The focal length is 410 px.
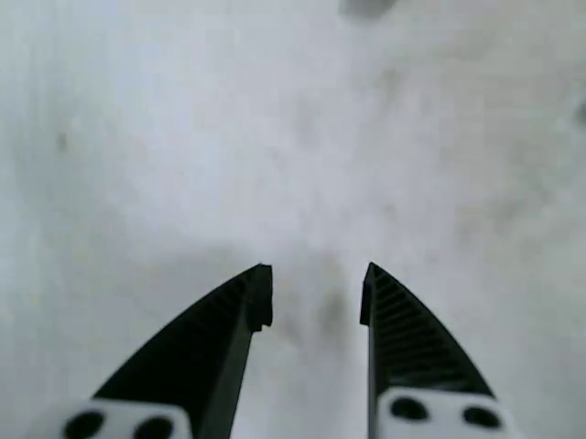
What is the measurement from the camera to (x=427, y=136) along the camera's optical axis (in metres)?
0.144

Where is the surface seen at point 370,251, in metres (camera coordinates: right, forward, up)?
(0.026, 0.141, -0.011)

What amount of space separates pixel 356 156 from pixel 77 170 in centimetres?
10.4

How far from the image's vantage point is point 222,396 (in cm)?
8.9

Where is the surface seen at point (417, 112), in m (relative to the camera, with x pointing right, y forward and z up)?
(0.043, 0.145, 0.037)

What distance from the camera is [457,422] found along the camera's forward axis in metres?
0.071

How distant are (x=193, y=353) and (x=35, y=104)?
128mm

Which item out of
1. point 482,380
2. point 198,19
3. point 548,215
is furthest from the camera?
point 198,19

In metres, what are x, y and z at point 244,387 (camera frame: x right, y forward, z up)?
(-0.017, 0.141, -0.057)

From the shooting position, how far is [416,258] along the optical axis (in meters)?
0.139

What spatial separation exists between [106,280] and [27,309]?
32 millimetres

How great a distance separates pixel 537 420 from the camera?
12.9 centimetres

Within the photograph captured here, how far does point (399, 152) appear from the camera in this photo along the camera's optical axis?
14.4cm

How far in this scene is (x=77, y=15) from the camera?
166 mm

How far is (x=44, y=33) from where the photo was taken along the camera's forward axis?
16.6 cm

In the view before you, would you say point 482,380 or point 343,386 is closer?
point 482,380

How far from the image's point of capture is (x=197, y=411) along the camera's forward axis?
0.257 feet

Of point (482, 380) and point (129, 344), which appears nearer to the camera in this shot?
point (482, 380)

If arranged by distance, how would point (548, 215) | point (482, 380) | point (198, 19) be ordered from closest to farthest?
1. point (482, 380)
2. point (548, 215)
3. point (198, 19)

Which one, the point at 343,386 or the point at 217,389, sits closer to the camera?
the point at 217,389

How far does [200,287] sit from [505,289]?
0.337ft

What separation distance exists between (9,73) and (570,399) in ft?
0.766
